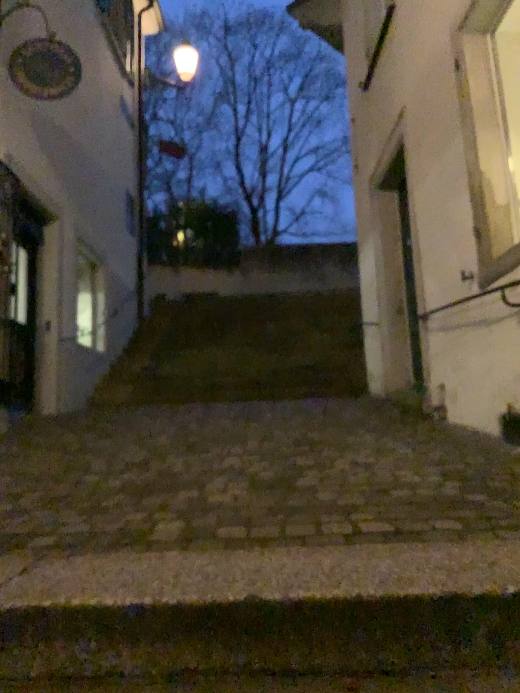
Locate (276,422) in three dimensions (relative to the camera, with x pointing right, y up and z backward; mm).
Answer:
(122, -584, -4094)

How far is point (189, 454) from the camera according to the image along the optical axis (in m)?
3.05

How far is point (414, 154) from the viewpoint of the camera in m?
4.47

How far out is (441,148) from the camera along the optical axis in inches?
158

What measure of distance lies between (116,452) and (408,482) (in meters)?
1.66

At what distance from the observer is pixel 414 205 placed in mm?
4574

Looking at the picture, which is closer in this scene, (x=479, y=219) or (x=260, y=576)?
(x=260, y=576)

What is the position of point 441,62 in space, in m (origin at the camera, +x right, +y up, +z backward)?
(1.20, 1.82, -3.84)

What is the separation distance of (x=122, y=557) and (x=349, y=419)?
9.11 ft

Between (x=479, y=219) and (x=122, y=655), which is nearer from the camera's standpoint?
(x=122, y=655)

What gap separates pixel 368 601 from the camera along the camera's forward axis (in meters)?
1.22

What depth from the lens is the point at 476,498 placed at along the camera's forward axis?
6.42ft

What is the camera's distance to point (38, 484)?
2512 millimetres

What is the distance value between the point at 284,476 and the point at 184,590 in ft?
3.98

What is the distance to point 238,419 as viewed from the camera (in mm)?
4305

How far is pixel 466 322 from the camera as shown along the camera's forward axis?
12.2 feet

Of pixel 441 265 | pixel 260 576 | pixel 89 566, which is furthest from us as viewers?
pixel 441 265

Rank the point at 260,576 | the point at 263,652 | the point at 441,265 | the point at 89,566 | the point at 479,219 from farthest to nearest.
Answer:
the point at 441,265
the point at 479,219
the point at 89,566
the point at 260,576
the point at 263,652

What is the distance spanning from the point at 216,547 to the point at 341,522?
0.41 m

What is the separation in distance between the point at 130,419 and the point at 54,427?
554mm

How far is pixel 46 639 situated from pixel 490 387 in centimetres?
283

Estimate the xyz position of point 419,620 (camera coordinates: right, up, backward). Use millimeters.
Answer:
(334, -584, -1214)
